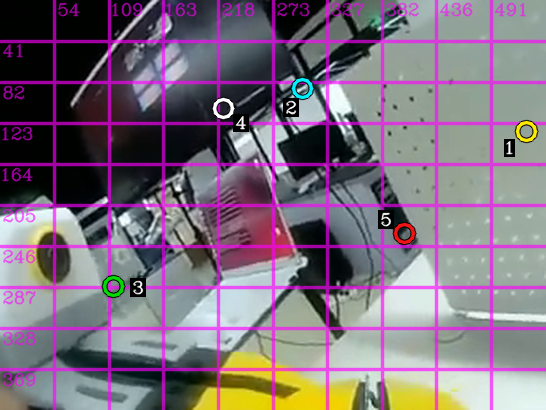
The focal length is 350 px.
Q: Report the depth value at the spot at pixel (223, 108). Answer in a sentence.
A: From where the picture was taken, the spot at pixel (223, 108) is about 2.1 ft away.
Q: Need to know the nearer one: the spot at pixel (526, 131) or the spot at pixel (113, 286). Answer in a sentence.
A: Looking at the spot at pixel (526, 131) and the spot at pixel (113, 286), what sits nearer the lens is the spot at pixel (526, 131).
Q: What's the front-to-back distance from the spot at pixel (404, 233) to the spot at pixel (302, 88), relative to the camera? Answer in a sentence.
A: Taking the spot at pixel (404, 233) as the reference, the spot at pixel (302, 88) is farther away by 8.4 ft.
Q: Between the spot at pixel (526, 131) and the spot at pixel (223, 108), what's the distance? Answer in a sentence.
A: From the spot at pixel (526, 131) to the spot at pixel (223, 108) it is 1.7 ft.
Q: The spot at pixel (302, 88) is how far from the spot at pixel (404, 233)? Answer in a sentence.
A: The Euclidean distance from the spot at pixel (404, 233) to the spot at pixel (302, 88) measures 10.6 ft.
